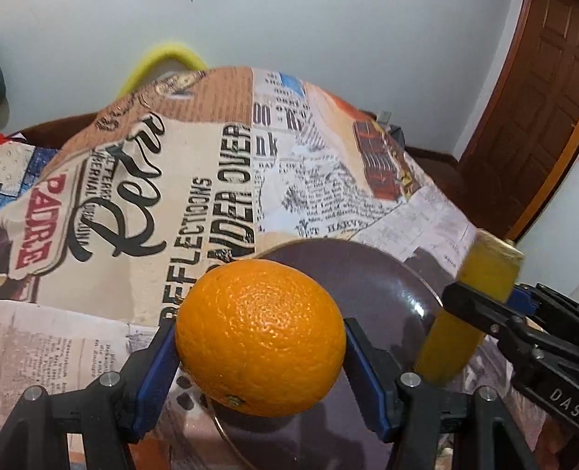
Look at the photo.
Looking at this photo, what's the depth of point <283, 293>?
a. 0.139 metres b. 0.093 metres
b. 0.093 metres
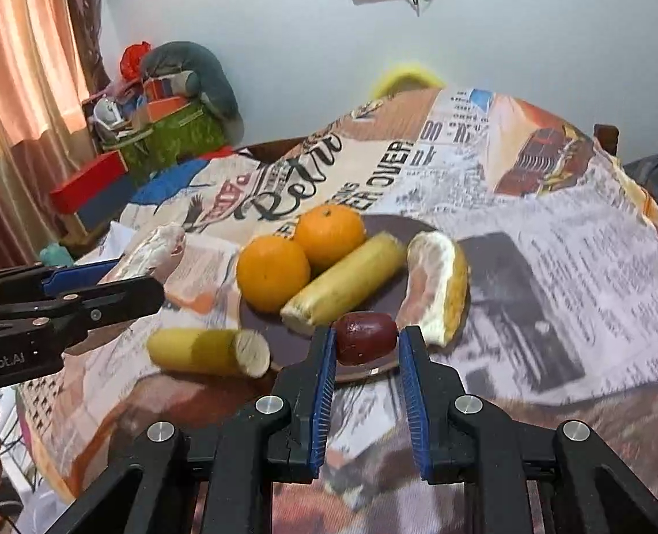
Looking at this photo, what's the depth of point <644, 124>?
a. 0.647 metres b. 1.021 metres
b. 1.021 metres
